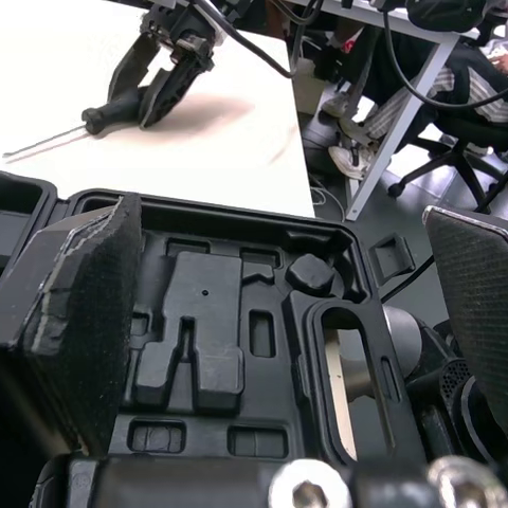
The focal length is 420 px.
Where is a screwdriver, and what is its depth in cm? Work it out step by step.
Position in the image: (121, 110)
Edge pixels: (5, 157), (140, 103)
Size in pixels = √((140 − 5)² + (157 − 103)²) = 145 px
True size ≈ 12.7 cm
Distance = focal length × true size / size in pixels = 420 × 12.7 / 145 = 36.8 cm
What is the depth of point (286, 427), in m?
0.207
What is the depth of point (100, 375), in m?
0.070
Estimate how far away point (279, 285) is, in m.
0.268
